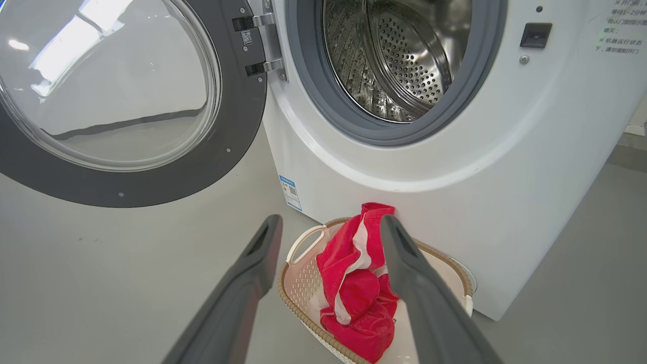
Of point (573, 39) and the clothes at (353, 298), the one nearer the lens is point (573, 39).
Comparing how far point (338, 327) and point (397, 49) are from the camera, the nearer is point (338, 327).
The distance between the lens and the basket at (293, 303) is 41.5 cm.
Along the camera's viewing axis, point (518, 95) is 26.1 cm out.
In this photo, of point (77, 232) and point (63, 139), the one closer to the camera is point (63, 139).
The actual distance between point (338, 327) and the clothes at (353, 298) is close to 5.1 cm.
